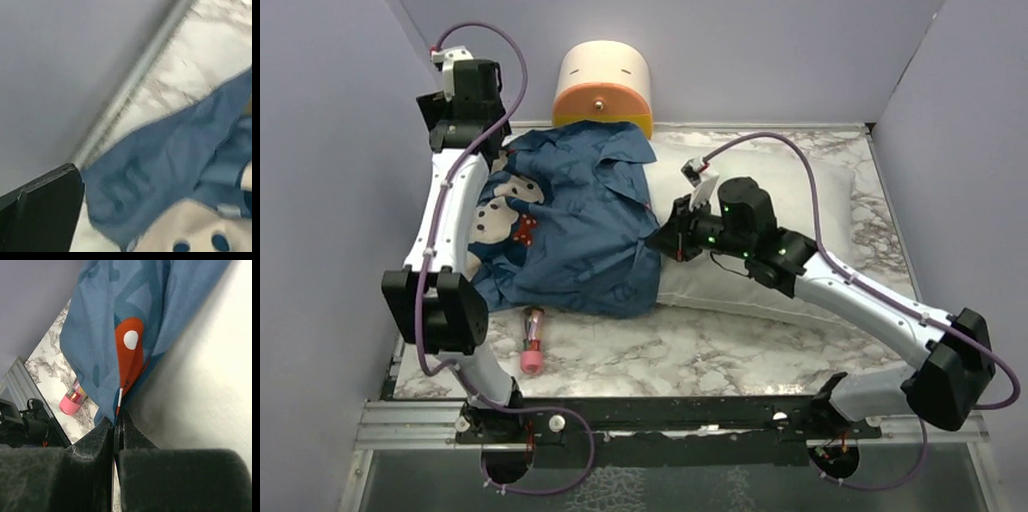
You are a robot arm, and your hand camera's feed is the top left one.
[request] Where along the depth axis is the pillowcase at (216,251), counting from the camera? Report lengths in centimetres. Just the number.
[reply] 31.6
[request] How far off is point (71,57) from whoever took this picture? Report lengths in centimetres. Just the number.
[reply] 40.3
[request] If I'm looking through this camera, how far away is point (161,37)? Report lengths in centimetres. Just the number.
[reply] 48.2
[request] Depth comparison between point (218,172) and point (137,147): which is farther?
[reply] point (137,147)
[request] how far away is point (91,59) from the camera in this shot
Report lengths in centimetres. Just the number.
[reply] 42.7
[request] Compute the depth of point (50,132) in camera coordinates. Report lengths in centimetres. Just the number.
[reply] 44.2
[request] Let me check the distance from the pillowcase at (216,251) to point (218,172). Report lengths in centimetres. Just the number.
[reply] 6.9
[request] Find the real distance, not the image one, between point (141,72) and point (161,37). Report lengths in centimetres. Just the number.
[reply] 4.9
